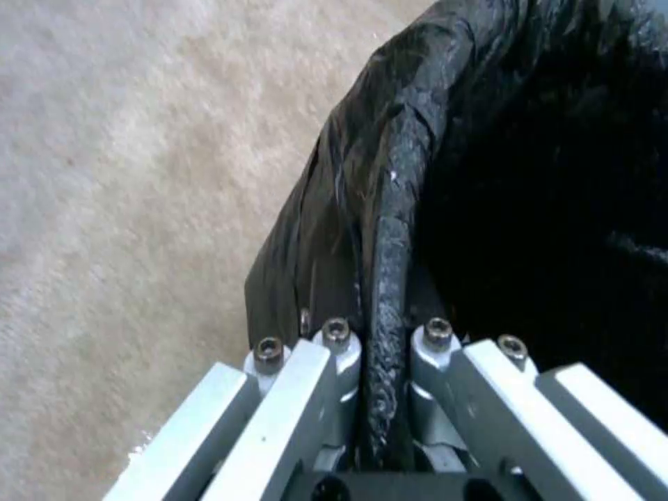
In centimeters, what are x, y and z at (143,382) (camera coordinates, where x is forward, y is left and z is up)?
(33.9, 19.2, -10.0)

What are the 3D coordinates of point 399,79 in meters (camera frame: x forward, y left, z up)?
(0.114, -0.022, 0.043)

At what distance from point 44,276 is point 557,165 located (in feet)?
1.46

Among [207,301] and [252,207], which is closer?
[207,301]

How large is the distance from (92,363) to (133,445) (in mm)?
73

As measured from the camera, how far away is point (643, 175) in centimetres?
17.7

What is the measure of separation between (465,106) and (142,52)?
51.8 cm

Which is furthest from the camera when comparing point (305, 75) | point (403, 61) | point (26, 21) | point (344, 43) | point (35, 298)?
point (344, 43)

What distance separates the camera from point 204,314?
1.284 feet

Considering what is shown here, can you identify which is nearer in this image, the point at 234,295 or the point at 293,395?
the point at 293,395

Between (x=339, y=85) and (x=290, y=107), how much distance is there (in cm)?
13.6

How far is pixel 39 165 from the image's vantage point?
0.38m

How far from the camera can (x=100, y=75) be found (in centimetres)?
45.3

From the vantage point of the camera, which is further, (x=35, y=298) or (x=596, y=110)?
(x=35, y=298)

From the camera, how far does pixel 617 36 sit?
147 mm

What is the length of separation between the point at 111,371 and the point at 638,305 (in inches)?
16.79

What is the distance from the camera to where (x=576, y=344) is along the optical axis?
0.23 m

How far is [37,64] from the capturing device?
0.42 m

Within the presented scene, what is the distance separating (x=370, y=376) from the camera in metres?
0.09

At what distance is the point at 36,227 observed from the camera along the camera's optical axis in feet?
1.15

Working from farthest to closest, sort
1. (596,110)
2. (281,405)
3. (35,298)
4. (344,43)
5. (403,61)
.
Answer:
(344,43) → (35,298) → (596,110) → (403,61) → (281,405)

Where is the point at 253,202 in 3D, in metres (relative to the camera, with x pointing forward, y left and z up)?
(0.482, 0.115, 0.050)

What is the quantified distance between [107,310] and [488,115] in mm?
374
